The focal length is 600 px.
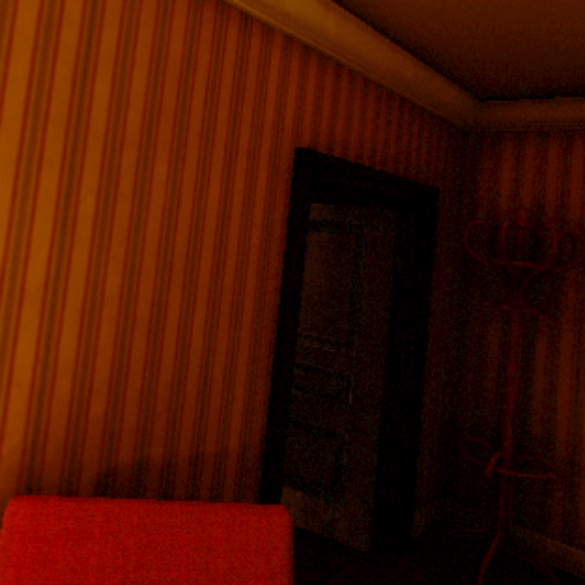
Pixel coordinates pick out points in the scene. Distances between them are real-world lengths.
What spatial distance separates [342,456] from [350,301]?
1.04m

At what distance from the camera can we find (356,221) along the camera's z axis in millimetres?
4290

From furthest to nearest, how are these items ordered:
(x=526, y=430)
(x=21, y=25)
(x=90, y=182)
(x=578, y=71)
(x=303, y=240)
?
1. (x=526, y=430)
2. (x=578, y=71)
3. (x=303, y=240)
4. (x=90, y=182)
5. (x=21, y=25)

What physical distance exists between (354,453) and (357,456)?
0.03m

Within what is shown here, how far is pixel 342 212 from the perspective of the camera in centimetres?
433

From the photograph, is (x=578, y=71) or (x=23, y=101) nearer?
(x=23, y=101)

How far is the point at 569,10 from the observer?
9.06ft

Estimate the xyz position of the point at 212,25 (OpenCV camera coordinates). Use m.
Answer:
(-0.34, -1.13, 2.34)

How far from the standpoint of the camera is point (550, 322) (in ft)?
14.9

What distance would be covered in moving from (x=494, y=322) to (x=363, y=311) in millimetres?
1114

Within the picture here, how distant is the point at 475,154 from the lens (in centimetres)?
477

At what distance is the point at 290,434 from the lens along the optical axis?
180 inches

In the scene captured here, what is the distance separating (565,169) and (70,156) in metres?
3.71

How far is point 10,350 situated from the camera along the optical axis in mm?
1880

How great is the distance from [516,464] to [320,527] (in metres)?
1.47

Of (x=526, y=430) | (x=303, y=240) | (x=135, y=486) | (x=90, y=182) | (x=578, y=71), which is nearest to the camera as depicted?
(x=90, y=182)

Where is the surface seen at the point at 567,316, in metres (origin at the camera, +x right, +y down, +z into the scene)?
(1.89, 0.11, 4.48)

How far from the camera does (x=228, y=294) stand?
2.70m

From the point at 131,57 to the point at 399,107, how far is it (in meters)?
2.19

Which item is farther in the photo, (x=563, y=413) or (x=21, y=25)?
(x=563, y=413)

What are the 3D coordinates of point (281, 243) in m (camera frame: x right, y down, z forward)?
(-0.06, -0.26, 2.96)

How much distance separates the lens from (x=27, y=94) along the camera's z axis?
5.72 feet

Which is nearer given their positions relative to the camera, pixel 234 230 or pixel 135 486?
pixel 135 486
